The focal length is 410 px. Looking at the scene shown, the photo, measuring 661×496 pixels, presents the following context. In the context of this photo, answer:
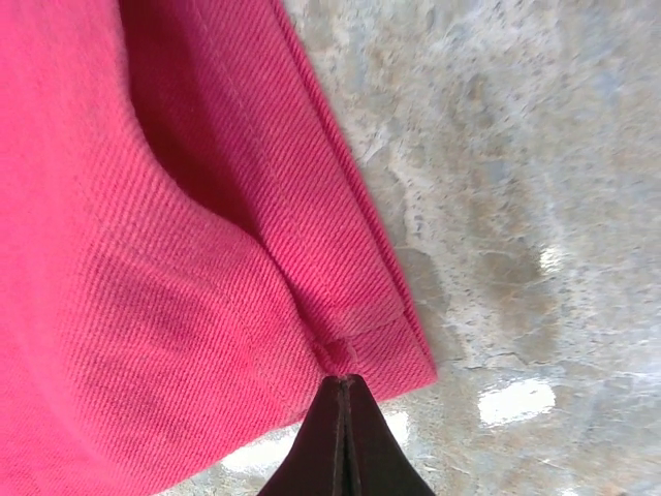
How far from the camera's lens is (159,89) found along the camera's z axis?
0.097 m

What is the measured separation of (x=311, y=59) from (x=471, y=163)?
45 mm

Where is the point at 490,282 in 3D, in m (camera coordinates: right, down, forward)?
(0.038, 0.008, 0.100)

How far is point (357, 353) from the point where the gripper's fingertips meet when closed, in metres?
0.015

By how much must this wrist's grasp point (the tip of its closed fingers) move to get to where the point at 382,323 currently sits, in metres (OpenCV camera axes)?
(0.010, -0.016, 0.009)

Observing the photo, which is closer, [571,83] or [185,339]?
[571,83]

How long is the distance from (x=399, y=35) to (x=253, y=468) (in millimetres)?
135

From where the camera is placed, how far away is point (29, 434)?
145mm

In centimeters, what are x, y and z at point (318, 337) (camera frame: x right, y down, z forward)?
(-0.4, 2.3, 10.8)

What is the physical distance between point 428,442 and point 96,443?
9.5cm

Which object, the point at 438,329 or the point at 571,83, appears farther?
the point at 438,329

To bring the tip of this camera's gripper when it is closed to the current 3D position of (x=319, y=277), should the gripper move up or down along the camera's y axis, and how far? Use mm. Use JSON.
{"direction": "up", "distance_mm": 28}

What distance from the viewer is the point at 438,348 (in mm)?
108

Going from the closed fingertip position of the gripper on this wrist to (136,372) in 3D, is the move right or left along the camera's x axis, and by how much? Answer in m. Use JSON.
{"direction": "left", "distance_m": 0.055}

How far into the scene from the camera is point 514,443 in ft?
0.359

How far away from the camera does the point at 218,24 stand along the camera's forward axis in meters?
0.091

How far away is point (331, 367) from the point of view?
0.357 feet

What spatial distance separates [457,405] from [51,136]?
120mm

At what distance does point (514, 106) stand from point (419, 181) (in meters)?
0.026

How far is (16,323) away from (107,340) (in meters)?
0.051

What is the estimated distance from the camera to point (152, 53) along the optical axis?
0.313ft

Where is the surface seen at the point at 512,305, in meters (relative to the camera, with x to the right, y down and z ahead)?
(0.044, 0.014, 0.100)

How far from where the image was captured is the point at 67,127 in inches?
3.29

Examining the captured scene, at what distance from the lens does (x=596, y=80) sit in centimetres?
8.4
